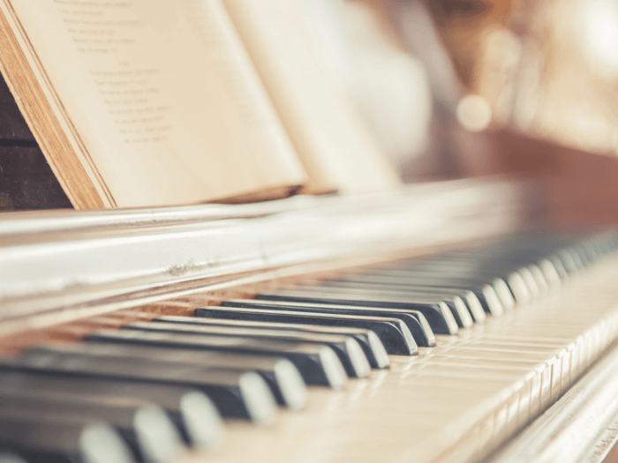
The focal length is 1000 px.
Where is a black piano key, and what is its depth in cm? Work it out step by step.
Location: (236, 362)
Edge pixels: (29, 349), (302, 381)
Size in pixels = √((302 - 29)² + (381 - 349)²) = 275 px
Actual size ≈ 8.0 cm
Distance = focal length × actual size / size in pixels = 1000 × 8.0 / 275 = 29.1 cm
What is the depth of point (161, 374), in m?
0.277
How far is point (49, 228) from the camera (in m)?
0.304
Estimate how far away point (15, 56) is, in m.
0.371
